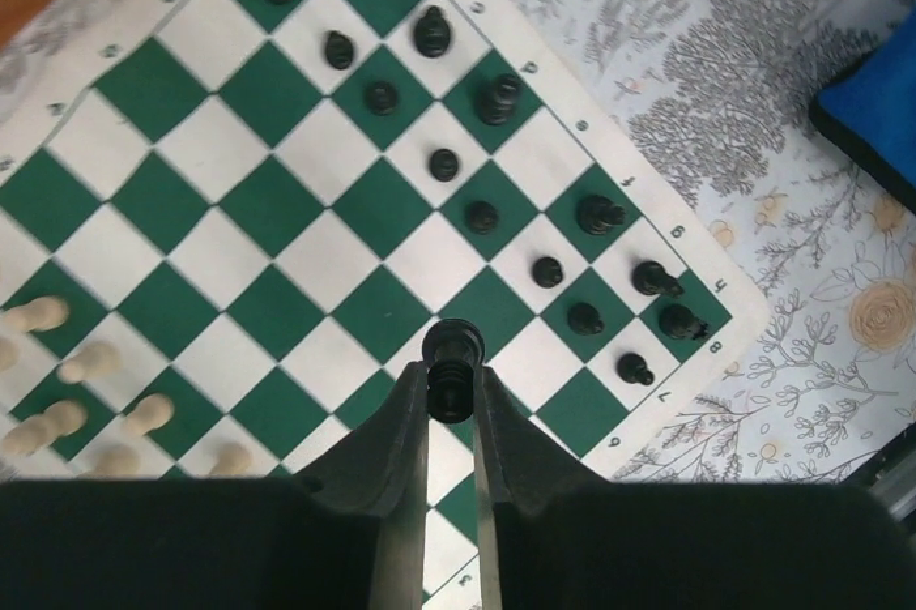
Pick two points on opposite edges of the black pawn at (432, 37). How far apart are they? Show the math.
Physical size: about 1.8 cm
Opposite edges: (422, 18), (442, 54)
Size in pixels = sqrt((442 - 422)^2 + (54 - 18)^2) = 41 px
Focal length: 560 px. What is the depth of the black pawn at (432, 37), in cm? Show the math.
Distance from the camera = focal length * physical size / size in pixels = 560 * 1.8 / 41 = 24.6 cm
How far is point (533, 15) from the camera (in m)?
0.267
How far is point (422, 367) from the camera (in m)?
0.133
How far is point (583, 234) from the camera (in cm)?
28.3
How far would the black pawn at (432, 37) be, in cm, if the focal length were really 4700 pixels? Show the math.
Distance from the camera = focal length * physical size / size in pixels = 4700 * 1.8 / 41 = 206.3 cm
